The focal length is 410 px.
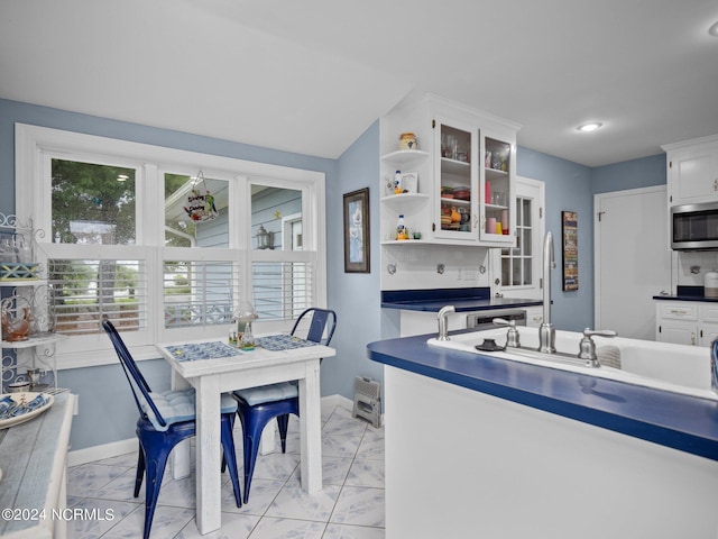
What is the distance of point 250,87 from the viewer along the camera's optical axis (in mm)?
2654

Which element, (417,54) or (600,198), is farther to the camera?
(600,198)

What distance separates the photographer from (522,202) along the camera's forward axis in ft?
13.7

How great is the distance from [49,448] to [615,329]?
5277mm

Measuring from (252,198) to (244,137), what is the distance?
0.48m

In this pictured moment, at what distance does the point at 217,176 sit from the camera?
3162 millimetres

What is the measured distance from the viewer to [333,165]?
12.0 ft

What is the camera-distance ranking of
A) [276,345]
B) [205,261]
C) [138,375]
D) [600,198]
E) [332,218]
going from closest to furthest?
[138,375] → [276,345] → [205,261] → [332,218] → [600,198]

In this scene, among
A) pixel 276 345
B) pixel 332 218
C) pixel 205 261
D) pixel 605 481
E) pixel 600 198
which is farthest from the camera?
pixel 600 198

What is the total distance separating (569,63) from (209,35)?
2.15 m

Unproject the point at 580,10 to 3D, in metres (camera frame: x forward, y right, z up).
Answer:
(2.02, 1.10, 1.28)

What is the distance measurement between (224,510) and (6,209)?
2.06 m

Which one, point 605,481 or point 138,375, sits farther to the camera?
point 138,375

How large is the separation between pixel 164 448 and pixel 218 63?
2124 millimetres

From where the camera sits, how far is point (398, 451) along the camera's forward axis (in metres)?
1.50

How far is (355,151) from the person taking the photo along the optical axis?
346 cm

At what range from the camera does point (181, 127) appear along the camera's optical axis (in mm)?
2848

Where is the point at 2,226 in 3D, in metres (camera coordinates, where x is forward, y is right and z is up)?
(2.18, -1.91, 0.23)

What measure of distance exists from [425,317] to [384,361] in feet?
5.58

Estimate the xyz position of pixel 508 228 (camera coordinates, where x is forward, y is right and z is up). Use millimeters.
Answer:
(3584, 1317, 360)

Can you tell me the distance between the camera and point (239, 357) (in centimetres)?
212

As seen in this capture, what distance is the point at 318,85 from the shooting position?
2764mm

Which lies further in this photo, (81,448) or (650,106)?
(650,106)
